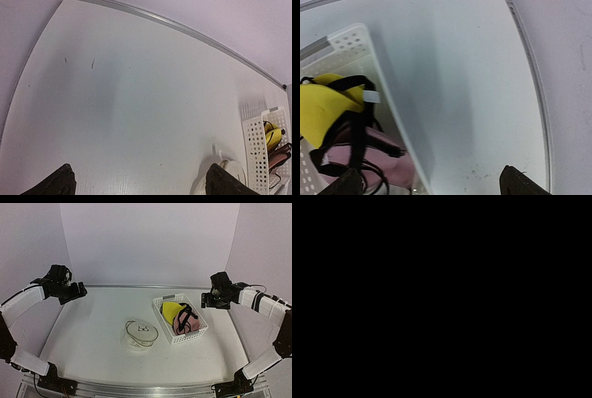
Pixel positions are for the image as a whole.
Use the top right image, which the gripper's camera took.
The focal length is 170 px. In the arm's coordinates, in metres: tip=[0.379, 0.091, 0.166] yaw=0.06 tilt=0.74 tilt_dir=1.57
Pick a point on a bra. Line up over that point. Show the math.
Bra: pixel (319, 109)
Where the gripper would land: (427, 156)
Gap right in the picture ≈ -0.161 m
Gap up in the picture ≈ 0.065 m
Picture right, in the arm's axes = (cos(yaw), sin(yaw)) = (cos(0.06), sin(0.06)) = (0.998, 0.060)
Picture up, in the arm's axes = (-sin(yaw), cos(yaw)) = (-0.060, 0.998)
Move = gap right * picture right + gap up * picture up = -0.161 * (0.998, 0.060) + 0.065 * (-0.060, 0.998) = (-0.165, 0.055) m
New position = tip + move = (0.379, 0.091) + (-0.165, 0.055) = (0.214, 0.146) m
Length of the move = sqrt((-0.165)^2 + 0.055^2) = 0.174 m
Lined up before moving (within 0.02 m)? 0.174 >= 0.02, so no
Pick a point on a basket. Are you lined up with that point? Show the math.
Basket: pixel (373, 65)
Where the gripper would land: (427, 156)
Gap right in the picture ≈ -0.096 m
Gap up in the picture ≈ 0.157 m
Picture right, in the arm's axes = (cos(yaw), sin(yaw)) = (cos(0.06), sin(0.06)) = (0.998, 0.060)
Picture up, in the arm's axes = (-sin(yaw), cos(yaw)) = (-0.060, 0.998)
Move = gap right * picture right + gap up * picture up = -0.096 * (0.998, 0.060) + 0.157 * (-0.060, 0.998) = (-0.105, 0.151) m
New position = tip + move = (0.379, 0.091) + (-0.105, 0.151) = (0.274, 0.242) m
Length of the move = sqrt((-0.105)^2 + 0.151^2) = 0.184 m
Lined up (within 0.02 m)? 0.184 >= 0.02, so no
